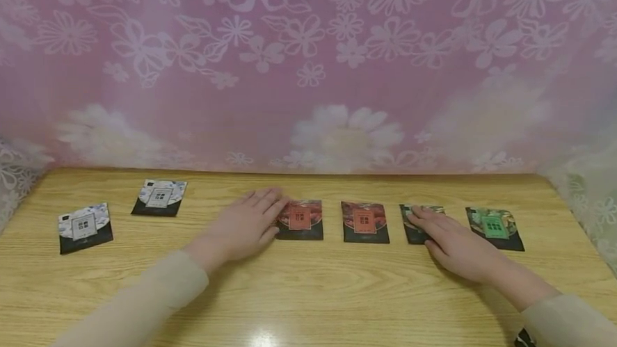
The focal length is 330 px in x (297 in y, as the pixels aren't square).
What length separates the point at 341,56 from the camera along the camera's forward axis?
16.58 inches

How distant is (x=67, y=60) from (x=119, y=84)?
2.51 inches

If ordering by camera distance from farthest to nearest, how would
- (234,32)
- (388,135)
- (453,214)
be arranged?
(453,214)
(388,135)
(234,32)

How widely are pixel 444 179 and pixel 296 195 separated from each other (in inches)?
11.80

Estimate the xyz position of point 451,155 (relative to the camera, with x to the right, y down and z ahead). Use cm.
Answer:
(24.5, -3.4, 58.8)

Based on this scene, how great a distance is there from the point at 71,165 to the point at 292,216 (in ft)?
1.45

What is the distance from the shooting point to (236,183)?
2.092 feet

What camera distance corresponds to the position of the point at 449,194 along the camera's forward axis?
0.65 meters

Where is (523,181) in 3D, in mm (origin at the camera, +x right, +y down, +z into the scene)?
(417, 18, 671)

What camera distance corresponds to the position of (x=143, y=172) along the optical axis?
63.9 centimetres

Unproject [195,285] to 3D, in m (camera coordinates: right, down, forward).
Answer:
(-0.138, 0.151, 0.395)

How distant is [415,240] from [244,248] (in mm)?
287

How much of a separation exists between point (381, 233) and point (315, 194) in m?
0.14

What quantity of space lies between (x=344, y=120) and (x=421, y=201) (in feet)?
0.79

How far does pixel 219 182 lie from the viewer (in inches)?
25.06

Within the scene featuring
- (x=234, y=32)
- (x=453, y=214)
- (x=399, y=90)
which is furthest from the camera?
(x=453, y=214)

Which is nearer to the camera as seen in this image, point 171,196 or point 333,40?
point 333,40

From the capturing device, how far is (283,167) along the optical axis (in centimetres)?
61.0

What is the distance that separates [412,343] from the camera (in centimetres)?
45.4

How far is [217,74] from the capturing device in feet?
1.39

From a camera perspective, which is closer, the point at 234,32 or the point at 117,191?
the point at 234,32

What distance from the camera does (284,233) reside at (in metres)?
0.56

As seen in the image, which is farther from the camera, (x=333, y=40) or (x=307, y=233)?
(x=307, y=233)
